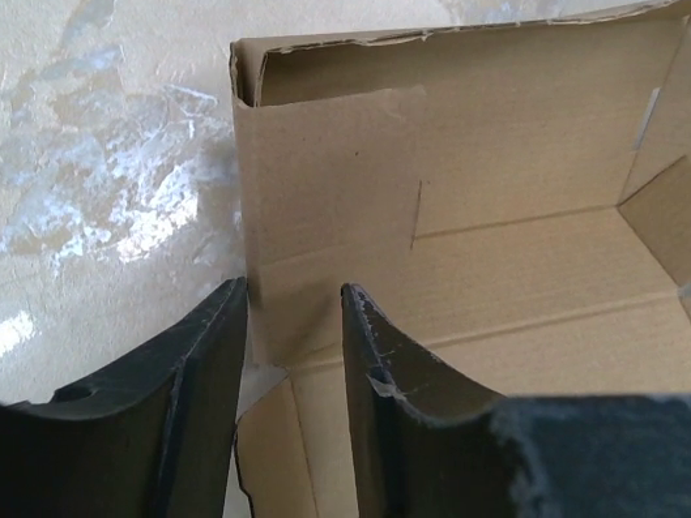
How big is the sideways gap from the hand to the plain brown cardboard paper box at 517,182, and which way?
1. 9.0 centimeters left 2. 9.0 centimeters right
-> 2.
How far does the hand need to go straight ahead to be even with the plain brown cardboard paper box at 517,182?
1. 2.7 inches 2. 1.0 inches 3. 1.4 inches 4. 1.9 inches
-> 1.
